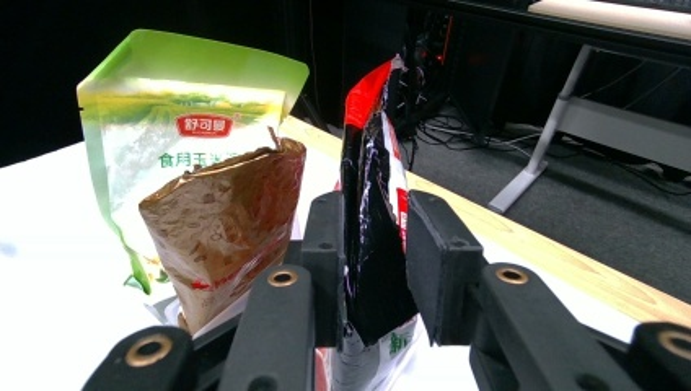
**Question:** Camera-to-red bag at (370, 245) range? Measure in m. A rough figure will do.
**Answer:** 0.11 metres.

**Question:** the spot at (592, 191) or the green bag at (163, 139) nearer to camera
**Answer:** The green bag at (163, 139).

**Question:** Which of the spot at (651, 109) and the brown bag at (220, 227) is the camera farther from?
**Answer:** The spot at (651, 109).

